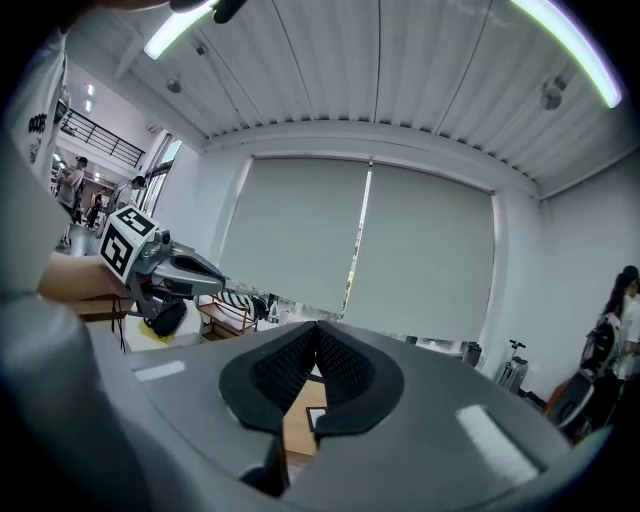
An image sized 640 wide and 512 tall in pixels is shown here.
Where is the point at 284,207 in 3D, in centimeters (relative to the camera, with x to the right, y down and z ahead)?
(-42.7, -58.5, 181.2)

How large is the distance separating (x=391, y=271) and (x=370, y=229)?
0.500 m

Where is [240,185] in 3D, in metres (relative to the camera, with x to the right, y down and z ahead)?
(-1.158, -1.023, 1.984)

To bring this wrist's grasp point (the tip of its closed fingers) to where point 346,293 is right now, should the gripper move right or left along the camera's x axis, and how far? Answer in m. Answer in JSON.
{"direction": "right", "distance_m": 0.299}

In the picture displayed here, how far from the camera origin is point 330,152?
5.545 feet

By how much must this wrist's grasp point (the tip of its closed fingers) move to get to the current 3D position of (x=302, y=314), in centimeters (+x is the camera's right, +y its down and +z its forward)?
(-20.1, 71.2, 174.3)

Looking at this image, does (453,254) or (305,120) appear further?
(305,120)

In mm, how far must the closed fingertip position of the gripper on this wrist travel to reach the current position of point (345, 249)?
1537

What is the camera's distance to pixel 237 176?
1901mm

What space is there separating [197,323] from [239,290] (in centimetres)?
58.3

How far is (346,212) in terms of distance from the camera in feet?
5.421

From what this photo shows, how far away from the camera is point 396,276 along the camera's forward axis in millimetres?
1474

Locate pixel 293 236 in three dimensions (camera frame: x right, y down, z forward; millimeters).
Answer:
(-296, -211, 1745)

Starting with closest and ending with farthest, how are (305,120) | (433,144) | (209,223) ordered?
1. (433,144)
2. (305,120)
3. (209,223)

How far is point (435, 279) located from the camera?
54.47 inches

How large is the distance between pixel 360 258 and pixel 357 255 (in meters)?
0.045

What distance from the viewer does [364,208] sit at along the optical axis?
1.617 metres

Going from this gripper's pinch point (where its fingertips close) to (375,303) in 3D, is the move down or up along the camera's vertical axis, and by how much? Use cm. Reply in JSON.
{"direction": "down", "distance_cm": 45.8}

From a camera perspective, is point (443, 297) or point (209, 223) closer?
point (443, 297)

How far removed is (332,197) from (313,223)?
382 millimetres

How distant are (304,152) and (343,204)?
91.8 centimetres

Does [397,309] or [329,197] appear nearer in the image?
[397,309]

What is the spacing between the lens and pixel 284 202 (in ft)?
5.973

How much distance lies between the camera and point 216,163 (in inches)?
77.15

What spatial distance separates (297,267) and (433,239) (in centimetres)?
155.6

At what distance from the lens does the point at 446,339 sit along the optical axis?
127.0 cm

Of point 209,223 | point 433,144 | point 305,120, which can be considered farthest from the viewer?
point 209,223
